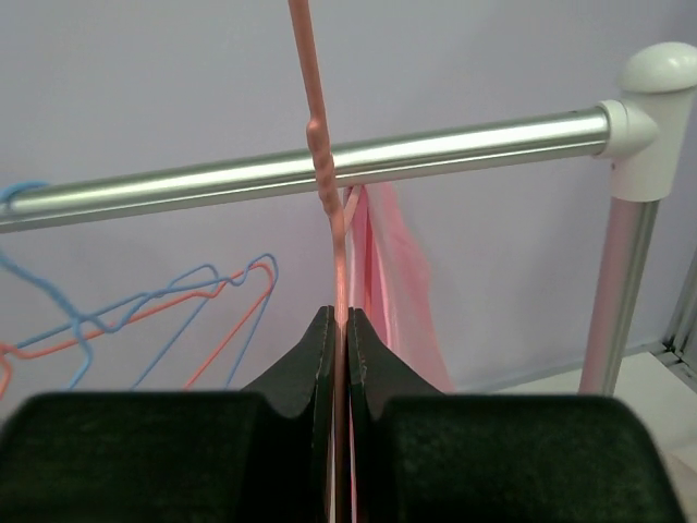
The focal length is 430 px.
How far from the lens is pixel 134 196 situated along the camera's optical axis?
20.3 centimetres

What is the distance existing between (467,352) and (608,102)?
24.42 inches

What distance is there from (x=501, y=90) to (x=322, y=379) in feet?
1.75

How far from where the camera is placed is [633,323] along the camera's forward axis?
79.9cm

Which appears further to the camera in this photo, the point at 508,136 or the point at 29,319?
the point at 29,319

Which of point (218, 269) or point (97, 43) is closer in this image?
point (97, 43)

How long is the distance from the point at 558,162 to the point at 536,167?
0.03 m

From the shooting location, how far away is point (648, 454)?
3.2 cm

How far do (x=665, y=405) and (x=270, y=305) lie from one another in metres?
0.69

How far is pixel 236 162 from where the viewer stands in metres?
0.20

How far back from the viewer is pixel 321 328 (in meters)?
0.12

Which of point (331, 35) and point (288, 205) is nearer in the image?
point (331, 35)

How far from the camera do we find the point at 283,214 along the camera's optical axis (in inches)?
21.68

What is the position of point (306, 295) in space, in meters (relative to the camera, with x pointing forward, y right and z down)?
(0.624, -0.064, 0.044)

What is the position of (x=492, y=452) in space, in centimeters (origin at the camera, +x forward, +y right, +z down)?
(3.1, 1.1, 1.4)

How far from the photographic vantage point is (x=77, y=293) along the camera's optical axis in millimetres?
553

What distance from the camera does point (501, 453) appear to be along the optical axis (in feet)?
0.10
